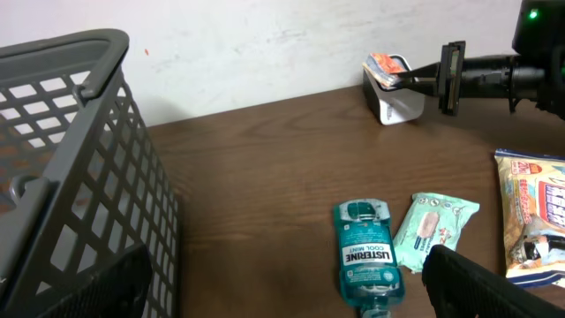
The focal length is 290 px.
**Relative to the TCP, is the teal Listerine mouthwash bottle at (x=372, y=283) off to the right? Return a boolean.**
true

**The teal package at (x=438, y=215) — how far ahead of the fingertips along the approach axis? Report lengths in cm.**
23.0 cm

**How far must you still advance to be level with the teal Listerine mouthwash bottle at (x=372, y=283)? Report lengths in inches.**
6.1 in

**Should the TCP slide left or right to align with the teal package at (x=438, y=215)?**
right

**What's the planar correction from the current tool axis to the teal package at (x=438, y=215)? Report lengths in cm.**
right: 20.0 cm; down: 15.7 cm

